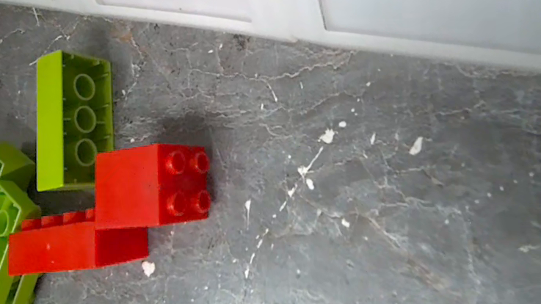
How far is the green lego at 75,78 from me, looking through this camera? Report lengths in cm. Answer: 25.0 centimeters
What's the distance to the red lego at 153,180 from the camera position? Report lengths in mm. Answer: 203 millimeters
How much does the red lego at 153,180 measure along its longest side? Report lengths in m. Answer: 0.047 meters
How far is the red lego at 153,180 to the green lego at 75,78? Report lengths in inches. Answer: 3.2 inches
